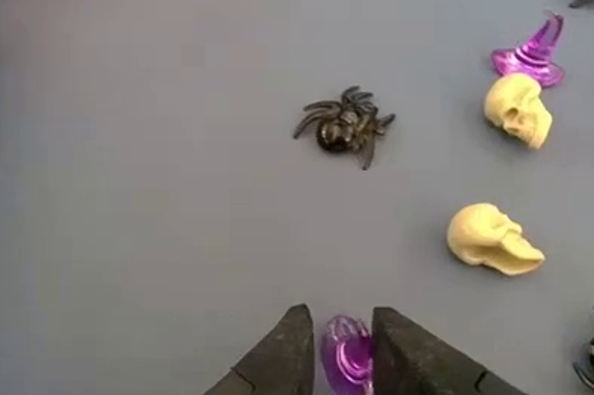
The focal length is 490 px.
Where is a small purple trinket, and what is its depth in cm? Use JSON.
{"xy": [345, 367], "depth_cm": 12.1}
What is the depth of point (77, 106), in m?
0.156
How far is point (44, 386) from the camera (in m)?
0.118
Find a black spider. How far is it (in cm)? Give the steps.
Pixel: (345, 122)
Edges: (308, 104), (382, 138)
Apparent span = sqrt((382 - 308)**2 + (138 - 104)**2) = 81 px
Physical span ~ 2.6 cm
Depth = focal length * physical span / apparent span = 490 * 2.6 / 81 = 15.7 cm
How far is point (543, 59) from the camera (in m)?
0.163
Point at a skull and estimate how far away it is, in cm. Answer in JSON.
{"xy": [492, 238], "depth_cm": 12.5}
